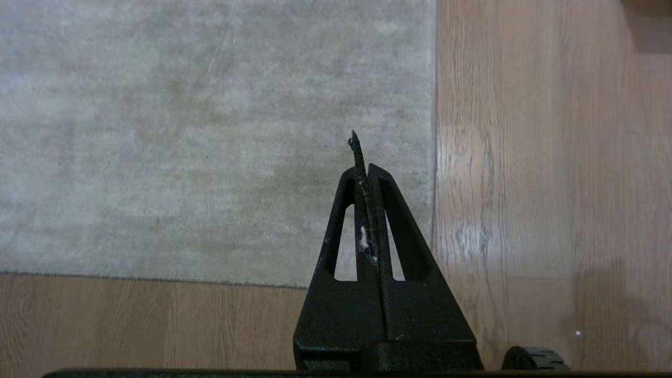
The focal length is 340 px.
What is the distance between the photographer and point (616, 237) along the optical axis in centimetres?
65.4

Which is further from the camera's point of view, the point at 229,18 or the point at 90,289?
the point at 229,18

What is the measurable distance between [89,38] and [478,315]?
3.158 feet

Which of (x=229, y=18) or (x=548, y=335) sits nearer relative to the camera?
(x=548, y=335)

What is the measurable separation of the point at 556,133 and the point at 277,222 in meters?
0.591

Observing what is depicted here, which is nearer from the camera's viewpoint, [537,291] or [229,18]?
[537,291]

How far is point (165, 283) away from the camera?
2.106 feet

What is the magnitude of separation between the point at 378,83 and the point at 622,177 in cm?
52.4

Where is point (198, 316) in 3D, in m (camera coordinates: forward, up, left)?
(0.632, -0.225, 0.257)

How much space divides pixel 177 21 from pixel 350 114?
0.421 meters

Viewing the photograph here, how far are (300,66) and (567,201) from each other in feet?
1.967

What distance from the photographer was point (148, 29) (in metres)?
0.709

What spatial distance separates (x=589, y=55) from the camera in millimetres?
713

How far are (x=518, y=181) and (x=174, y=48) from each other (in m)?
0.757

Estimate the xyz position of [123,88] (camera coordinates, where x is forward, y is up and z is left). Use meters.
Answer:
(0.689, 0.221, 0.436)

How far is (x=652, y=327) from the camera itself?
62.9 cm

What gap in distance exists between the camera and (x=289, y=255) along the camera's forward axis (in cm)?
63.9

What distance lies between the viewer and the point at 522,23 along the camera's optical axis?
2.374 ft

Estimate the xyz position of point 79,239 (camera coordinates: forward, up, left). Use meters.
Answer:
(0.648, -0.083, 0.495)

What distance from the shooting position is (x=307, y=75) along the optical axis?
0.695 meters

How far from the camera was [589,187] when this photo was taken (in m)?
0.669
